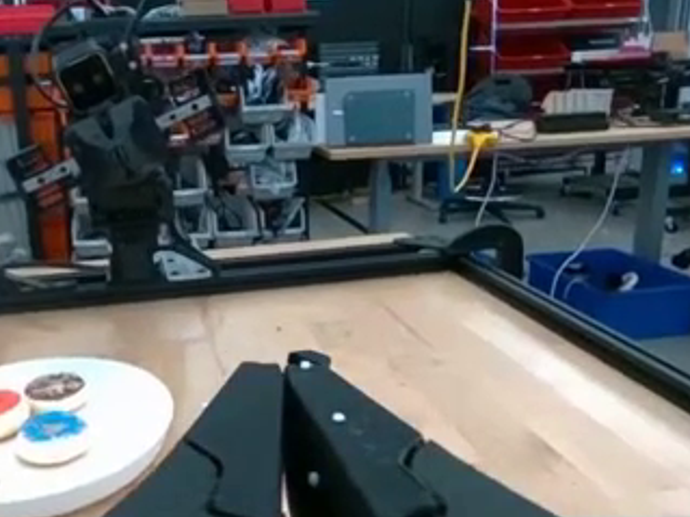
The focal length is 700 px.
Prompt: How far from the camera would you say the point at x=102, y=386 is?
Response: Roughly 0.50 metres from the viewpoint.

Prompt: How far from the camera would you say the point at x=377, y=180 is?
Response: Roughly 2.70 metres from the viewpoint.

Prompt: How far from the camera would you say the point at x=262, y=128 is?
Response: Roughly 2.29 metres from the viewpoint.

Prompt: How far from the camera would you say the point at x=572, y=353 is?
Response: Roughly 0.64 metres from the viewpoint.

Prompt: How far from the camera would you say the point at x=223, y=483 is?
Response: Roughly 0.06 metres from the viewpoint.

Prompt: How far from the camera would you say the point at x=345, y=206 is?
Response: Roughly 3.45 metres from the viewpoint.

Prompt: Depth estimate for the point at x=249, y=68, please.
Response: Maybe 2.22 metres.

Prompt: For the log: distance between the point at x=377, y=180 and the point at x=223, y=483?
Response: About 2.65 metres.

